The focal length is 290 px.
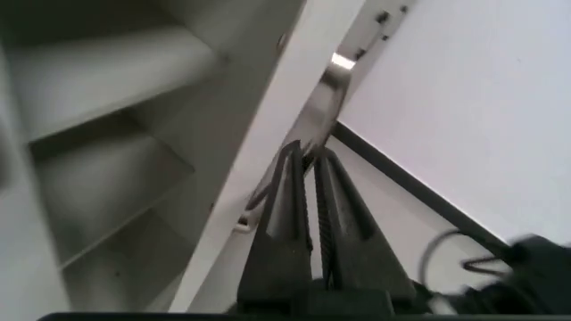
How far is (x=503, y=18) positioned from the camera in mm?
685

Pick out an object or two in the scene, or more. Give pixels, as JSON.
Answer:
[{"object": "handle", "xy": [339, 65]}]
